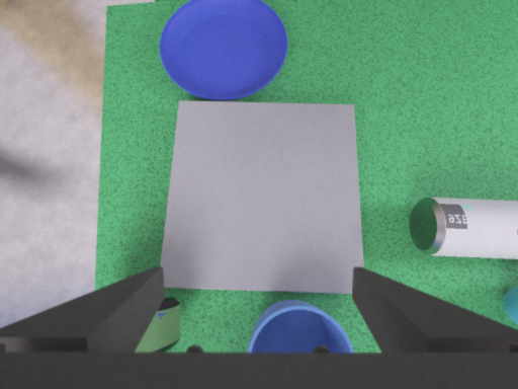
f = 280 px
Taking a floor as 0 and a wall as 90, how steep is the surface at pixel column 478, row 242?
About 37 degrees
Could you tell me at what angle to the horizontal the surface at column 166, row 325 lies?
About 66 degrees
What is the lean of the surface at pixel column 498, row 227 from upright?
About 84 degrees
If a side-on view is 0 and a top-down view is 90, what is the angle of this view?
About 76 degrees
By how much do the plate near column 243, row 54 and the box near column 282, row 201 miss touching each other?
About 0.4 cm
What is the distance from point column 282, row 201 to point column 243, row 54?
About 19.0 cm
